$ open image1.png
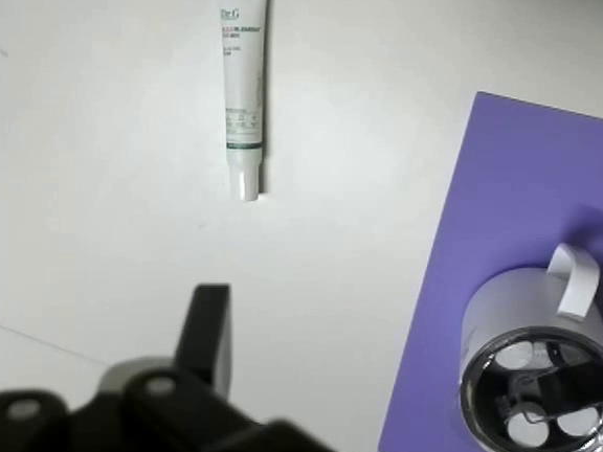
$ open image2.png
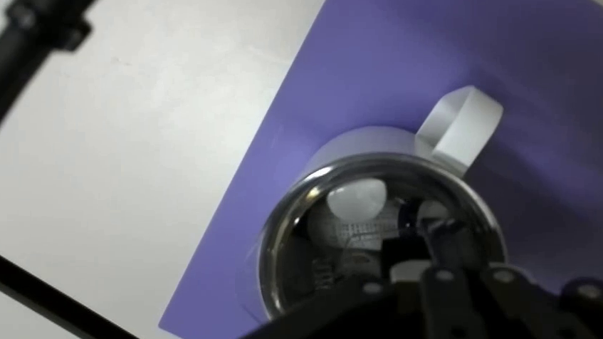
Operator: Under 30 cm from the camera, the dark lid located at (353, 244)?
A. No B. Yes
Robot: B. Yes
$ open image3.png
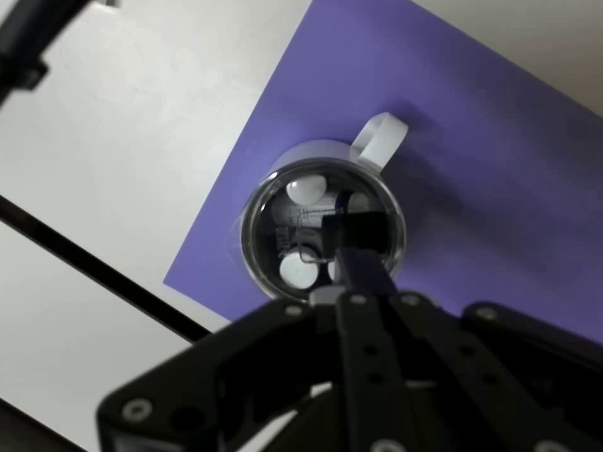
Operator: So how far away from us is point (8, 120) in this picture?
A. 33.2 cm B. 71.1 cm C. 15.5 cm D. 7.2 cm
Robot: A. 33.2 cm
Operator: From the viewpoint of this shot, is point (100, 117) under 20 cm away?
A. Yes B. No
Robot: B. No
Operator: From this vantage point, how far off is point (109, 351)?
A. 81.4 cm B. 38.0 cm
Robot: B. 38.0 cm
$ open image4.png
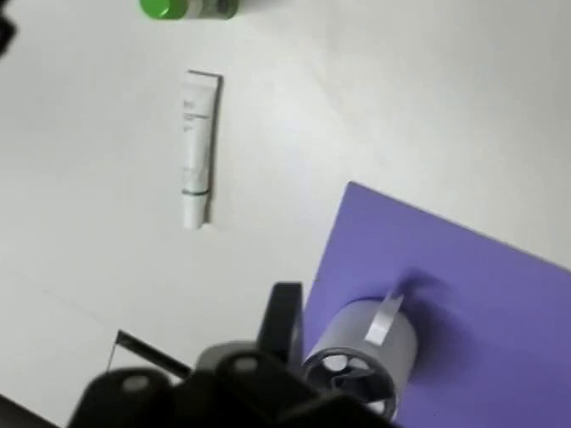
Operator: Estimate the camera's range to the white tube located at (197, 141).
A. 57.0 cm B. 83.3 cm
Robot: A. 57.0 cm
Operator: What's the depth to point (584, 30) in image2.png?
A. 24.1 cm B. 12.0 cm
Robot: A. 24.1 cm
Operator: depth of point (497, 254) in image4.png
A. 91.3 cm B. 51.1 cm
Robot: B. 51.1 cm
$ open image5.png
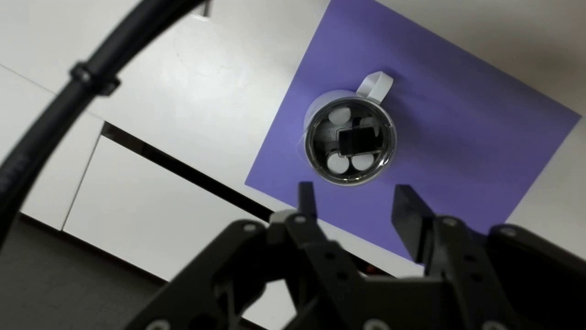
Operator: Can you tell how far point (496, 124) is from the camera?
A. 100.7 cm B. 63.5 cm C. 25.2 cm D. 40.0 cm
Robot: D. 40.0 cm
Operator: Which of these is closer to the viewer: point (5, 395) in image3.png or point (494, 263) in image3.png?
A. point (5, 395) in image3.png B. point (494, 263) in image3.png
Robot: B. point (494, 263) in image3.png
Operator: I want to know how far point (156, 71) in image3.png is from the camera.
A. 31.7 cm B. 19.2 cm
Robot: A. 31.7 cm
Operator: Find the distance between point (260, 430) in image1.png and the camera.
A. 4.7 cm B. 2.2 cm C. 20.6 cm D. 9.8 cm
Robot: D. 9.8 cm
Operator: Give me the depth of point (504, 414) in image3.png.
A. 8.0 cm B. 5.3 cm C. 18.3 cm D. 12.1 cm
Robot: A. 8.0 cm
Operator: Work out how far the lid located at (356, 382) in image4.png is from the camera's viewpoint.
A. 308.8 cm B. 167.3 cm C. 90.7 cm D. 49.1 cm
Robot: D. 49.1 cm
